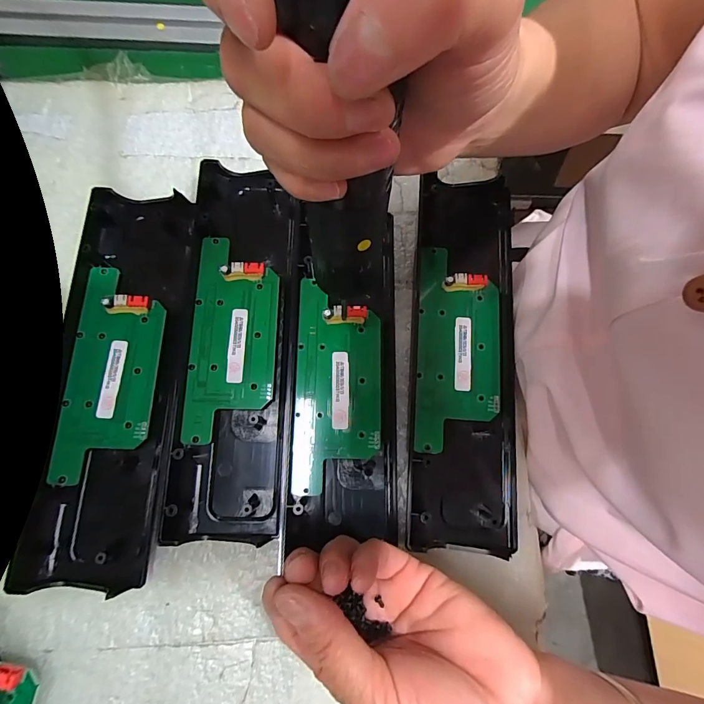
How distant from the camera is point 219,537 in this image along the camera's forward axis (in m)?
0.226

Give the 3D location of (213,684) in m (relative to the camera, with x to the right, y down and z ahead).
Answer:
(-0.077, 0.186, 0.214)

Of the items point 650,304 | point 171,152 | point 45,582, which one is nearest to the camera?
point 650,304

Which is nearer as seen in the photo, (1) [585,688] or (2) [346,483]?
(1) [585,688]

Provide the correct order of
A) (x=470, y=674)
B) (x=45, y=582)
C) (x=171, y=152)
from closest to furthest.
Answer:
1. (x=470, y=674)
2. (x=45, y=582)
3. (x=171, y=152)

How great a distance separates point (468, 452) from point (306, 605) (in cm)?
13.9

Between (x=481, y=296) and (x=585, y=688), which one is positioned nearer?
(x=585, y=688)

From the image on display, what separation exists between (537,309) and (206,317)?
213mm

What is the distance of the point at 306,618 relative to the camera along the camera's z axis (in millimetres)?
150

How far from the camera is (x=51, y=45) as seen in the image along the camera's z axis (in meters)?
0.318

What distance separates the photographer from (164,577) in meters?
0.226

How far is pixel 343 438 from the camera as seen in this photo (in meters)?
0.237

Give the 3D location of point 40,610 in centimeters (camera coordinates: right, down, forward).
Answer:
(-18.1, 15.0, 22.2)

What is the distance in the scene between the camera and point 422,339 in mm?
255

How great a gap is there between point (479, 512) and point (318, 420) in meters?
0.114

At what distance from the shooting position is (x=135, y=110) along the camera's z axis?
0.299 metres

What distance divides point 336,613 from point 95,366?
0.205m

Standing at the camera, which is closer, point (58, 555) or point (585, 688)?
point (585, 688)

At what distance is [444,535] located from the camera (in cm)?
23.1

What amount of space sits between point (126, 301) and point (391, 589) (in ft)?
0.754

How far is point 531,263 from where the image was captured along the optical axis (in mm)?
272

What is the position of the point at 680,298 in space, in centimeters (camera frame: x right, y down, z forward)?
(10.4, -1.7, 12.1)

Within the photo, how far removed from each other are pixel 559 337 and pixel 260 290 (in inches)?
7.26
